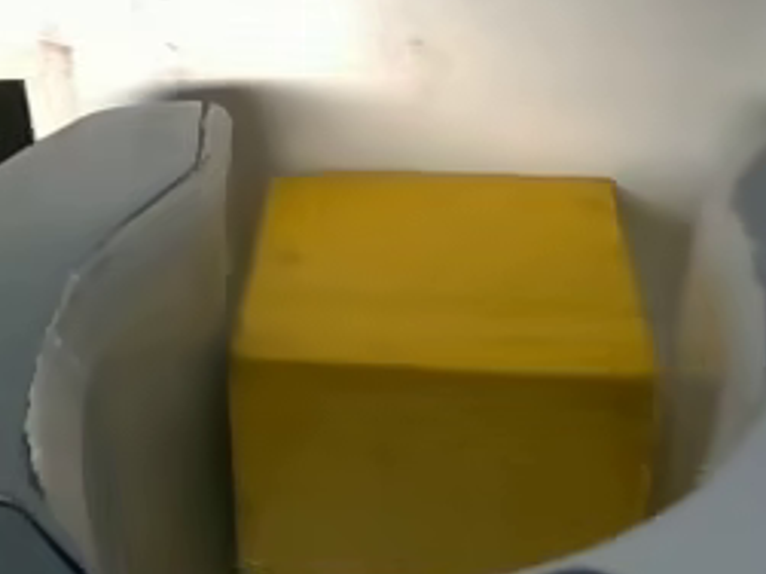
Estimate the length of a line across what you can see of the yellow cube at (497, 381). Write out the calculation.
Actual size ≈ 4.0 cm
Edge pixels: (233, 381), (654, 381)
Size in the image = 654 - 233 = 421 px
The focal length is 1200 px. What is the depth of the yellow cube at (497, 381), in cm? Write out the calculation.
Depth = focal length * actual size / size in the image = 1200 * 4.0 / 421 = 11.4 cm
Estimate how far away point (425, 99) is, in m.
0.141
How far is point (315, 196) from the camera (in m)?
0.142
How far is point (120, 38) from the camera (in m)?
0.144
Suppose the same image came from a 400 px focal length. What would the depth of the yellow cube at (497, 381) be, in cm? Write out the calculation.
Depth = focal length * actual size / size in the image = 400 * 4.0 / 421 = 3.8 cm
